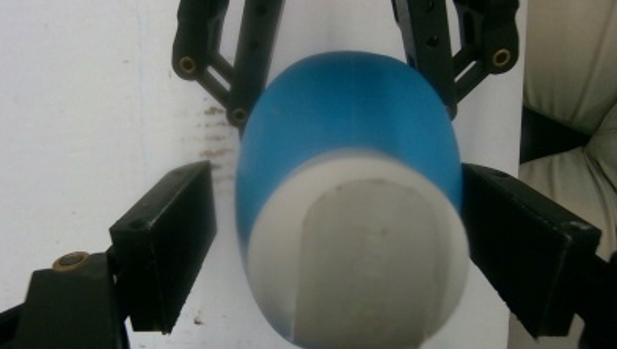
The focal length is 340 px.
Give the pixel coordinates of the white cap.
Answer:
[360,258]

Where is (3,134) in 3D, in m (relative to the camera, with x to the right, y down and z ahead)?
(-0.266, -0.035, 0.288)

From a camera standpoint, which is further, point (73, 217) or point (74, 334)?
point (73, 217)

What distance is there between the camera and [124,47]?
10.80 inches

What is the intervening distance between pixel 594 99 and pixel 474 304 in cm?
29.1

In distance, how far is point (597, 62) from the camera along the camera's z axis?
0.371 metres

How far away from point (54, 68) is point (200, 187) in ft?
0.854

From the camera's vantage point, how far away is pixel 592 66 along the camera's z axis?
0.374m

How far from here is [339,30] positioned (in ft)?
0.862

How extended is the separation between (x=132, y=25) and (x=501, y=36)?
28.2 cm

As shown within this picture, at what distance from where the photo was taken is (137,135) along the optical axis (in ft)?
0.920

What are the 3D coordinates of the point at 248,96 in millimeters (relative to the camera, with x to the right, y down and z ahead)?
(-16, -21, 93)

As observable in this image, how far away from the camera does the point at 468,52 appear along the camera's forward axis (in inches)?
3.59

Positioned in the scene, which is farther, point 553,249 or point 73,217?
point 73,217

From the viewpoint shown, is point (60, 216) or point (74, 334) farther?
point (60, 216)

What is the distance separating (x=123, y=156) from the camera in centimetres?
28.3

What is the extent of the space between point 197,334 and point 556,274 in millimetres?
286

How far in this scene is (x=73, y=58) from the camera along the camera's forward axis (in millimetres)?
278
